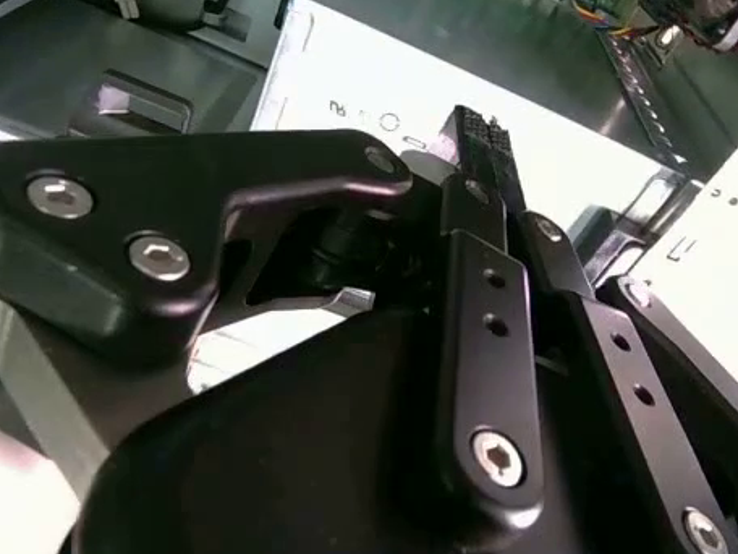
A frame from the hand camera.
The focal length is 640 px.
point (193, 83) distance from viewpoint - 32.0 cm.
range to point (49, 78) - 29.4 cm.
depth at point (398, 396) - 8.2 cm.
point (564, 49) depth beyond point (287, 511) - 19.6 cm.
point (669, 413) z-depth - 8.9 cm.
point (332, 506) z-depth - 6.6 cm.
